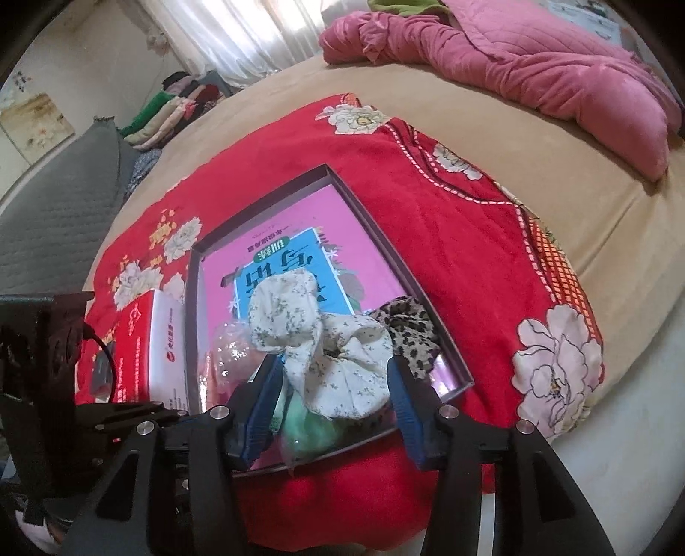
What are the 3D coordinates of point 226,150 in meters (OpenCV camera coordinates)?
(-0.283, -0.363, 0.564)

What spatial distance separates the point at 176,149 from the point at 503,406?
1505 mm

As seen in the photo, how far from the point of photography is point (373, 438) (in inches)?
5.65

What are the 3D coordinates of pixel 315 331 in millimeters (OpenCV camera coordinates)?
(-11, 19, 126)

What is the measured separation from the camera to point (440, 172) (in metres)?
0.27

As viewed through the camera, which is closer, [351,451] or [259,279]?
[351,451]

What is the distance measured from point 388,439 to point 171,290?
36.8cm

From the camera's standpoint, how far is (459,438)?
64mm

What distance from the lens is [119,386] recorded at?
0.18 m

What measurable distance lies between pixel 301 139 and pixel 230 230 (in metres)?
0.22

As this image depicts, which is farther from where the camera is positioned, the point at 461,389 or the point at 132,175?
the point at 132,175

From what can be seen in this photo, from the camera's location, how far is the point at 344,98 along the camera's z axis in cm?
49.6

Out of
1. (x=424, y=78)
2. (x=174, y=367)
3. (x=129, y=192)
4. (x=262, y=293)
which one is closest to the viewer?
(x=262, y=293)

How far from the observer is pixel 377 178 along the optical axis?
0.981ft

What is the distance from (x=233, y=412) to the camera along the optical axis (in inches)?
3.01

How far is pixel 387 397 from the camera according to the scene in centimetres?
13.9

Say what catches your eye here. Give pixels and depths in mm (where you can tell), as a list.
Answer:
- leopard scrunchie (411, 329): 183 mm
- white flowered scrunchie (325, 342)

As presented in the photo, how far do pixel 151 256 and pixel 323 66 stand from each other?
109.3cm
